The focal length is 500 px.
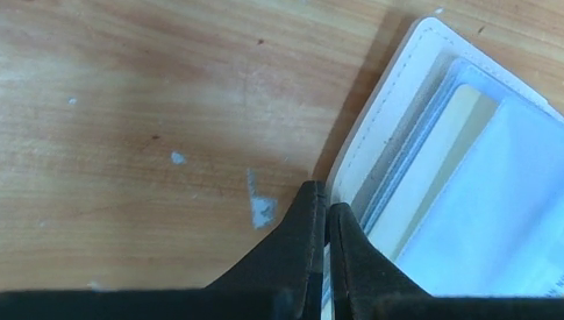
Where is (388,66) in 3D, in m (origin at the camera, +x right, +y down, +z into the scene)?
(0.032, -0.028, 0.146)

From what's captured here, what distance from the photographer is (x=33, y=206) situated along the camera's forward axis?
0.13m

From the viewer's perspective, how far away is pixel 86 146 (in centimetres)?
12.8

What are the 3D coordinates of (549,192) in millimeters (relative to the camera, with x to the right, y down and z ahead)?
(90, 11, 161)

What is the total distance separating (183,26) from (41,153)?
4.5 centimetres

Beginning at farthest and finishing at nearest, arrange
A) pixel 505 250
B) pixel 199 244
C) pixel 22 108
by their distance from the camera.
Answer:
pixel 505 250, pixel 199 244, pixel 22 108

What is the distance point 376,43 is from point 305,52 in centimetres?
2.3

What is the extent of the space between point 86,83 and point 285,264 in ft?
0.22

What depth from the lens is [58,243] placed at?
5.20 inches

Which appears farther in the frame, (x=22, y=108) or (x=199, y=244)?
(x=199, y=244)

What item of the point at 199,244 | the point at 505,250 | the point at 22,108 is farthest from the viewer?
the point at 505,250

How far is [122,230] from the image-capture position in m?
0.14

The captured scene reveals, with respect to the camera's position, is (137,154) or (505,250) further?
(505,250)

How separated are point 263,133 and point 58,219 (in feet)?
0.18

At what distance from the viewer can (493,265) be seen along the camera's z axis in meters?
0.17

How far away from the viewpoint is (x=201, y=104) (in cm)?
13.4

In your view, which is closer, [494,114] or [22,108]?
[22,108]

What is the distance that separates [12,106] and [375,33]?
0.10m

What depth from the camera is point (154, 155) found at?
134 millimetres

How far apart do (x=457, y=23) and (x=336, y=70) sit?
0.04 meters

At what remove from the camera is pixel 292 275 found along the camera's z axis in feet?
0.29

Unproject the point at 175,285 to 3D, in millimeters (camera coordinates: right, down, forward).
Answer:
(-30, 35, 145)

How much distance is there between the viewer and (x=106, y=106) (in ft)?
0.42
